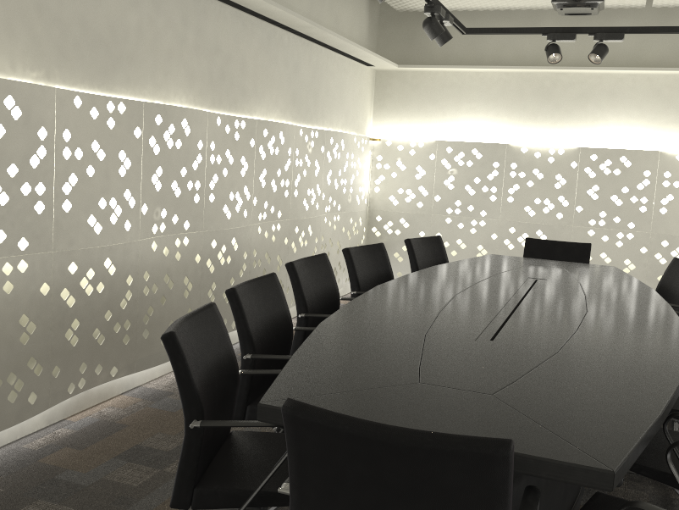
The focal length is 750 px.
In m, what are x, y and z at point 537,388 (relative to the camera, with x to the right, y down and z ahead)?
(0.49, 0.33, 1.90)

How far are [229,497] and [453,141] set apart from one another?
16.8 ft

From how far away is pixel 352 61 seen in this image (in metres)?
6.27

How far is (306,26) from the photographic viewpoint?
4762 mm

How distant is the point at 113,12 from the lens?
3280 millimetres

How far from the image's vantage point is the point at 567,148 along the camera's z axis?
626cm

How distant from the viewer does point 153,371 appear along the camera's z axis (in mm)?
3895

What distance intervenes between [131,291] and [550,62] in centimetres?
300

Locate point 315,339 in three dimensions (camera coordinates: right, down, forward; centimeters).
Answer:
(-7, 25, 225)

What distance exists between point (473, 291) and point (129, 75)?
6.07ft

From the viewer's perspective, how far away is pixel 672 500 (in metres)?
2.87

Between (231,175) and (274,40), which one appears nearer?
(231,175)

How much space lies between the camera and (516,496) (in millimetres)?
1939

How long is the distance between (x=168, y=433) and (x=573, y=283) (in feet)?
6.76

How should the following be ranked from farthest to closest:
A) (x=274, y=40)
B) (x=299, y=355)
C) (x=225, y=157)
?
(x=274, y=40)
(x=225, y=157)
(x=299, y=355)

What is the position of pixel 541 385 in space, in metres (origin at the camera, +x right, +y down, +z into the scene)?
(0.51, 0.33, 1.93)

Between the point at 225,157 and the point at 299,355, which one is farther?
the point at 225,157

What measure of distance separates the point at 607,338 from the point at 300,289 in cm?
122

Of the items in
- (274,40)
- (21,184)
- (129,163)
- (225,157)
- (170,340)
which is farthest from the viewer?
(274,40)

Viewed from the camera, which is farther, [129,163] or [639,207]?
[639,207]

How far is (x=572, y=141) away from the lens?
6.37m

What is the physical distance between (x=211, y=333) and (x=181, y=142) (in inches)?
74.8

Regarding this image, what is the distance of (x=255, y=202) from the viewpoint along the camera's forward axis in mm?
4813
